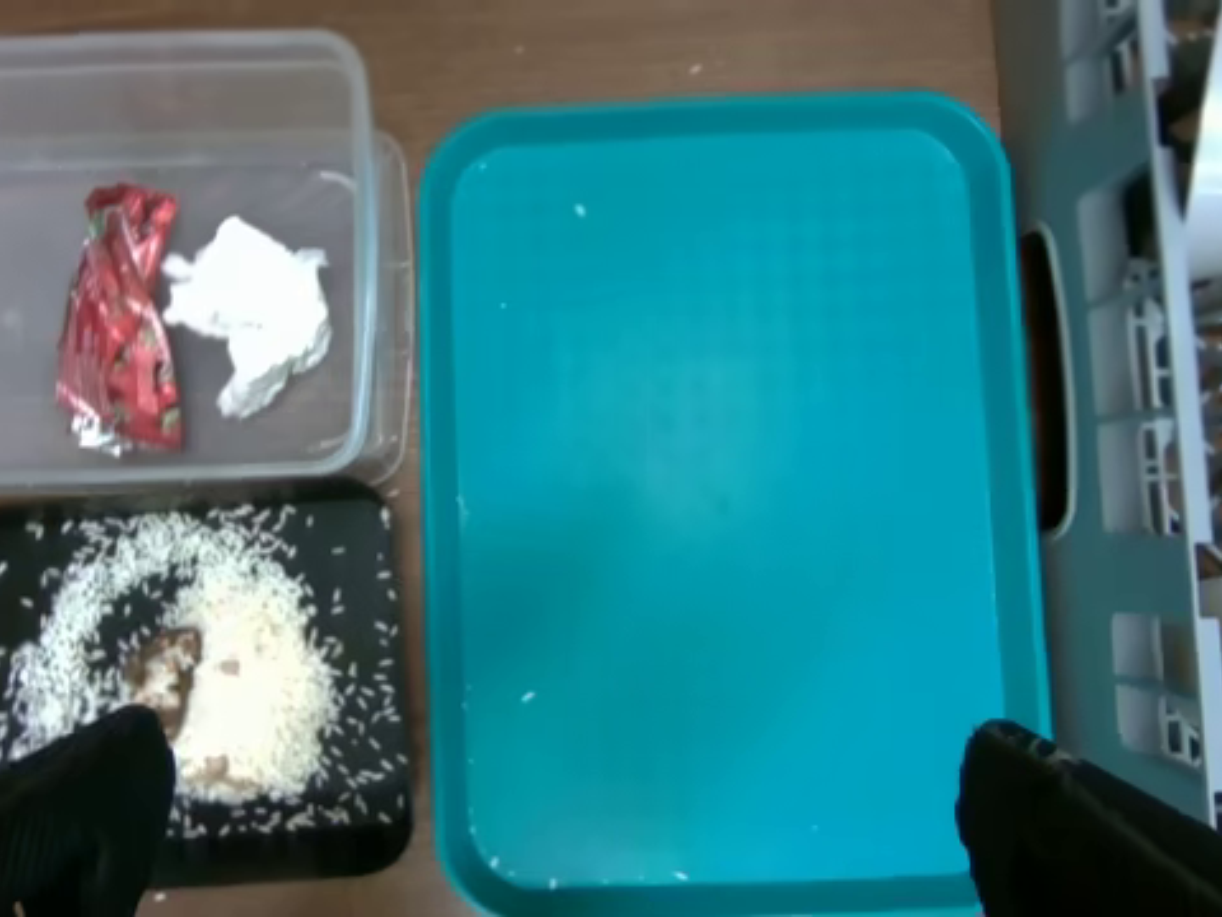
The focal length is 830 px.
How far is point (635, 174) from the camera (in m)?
0.436
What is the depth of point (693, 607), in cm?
42.4
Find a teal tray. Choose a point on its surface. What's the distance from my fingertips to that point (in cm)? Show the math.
Where the fingertips would meet: pixel (561, 753), depth ≈ 9.5 cm
Teal tray: pixel (734, 615), depth ≈ 42.3 cm
Ahead = object depth − fingertip depth = 42.3 − 9.5 = 32.8 cm
Right of the fingertips ≈ 8.5 cm
Down from the fingertips ≈ 4.5 cm
Distance = √(ahead² + right² + down²) = √(32.8² + 8.5² + 4.5²) = 34.2 cm
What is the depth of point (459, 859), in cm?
41.1
